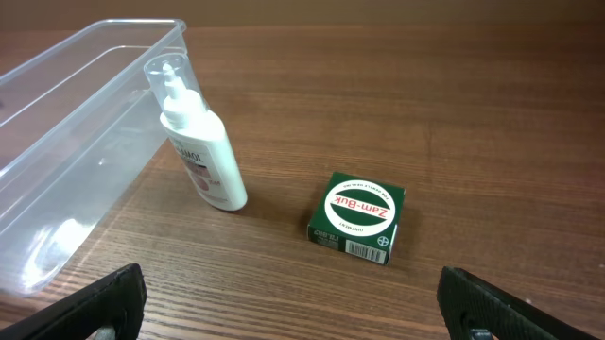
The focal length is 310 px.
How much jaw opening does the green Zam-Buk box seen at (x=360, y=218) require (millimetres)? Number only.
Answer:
66
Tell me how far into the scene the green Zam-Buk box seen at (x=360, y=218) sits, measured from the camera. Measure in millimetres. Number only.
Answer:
242
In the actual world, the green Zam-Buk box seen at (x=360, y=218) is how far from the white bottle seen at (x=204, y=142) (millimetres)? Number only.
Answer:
132
